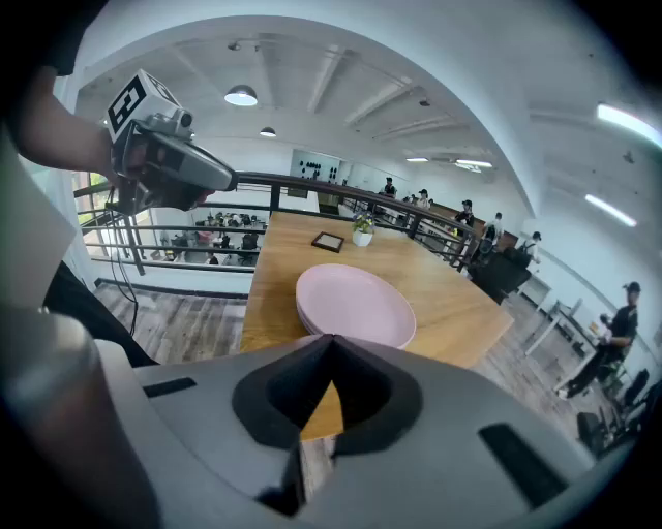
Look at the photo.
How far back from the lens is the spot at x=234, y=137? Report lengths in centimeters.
385.7
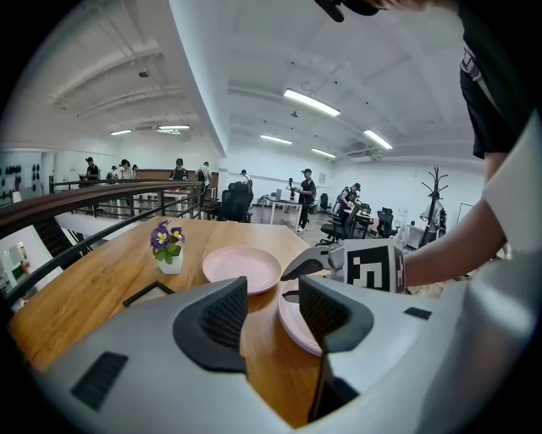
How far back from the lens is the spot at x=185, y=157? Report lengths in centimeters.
427.2
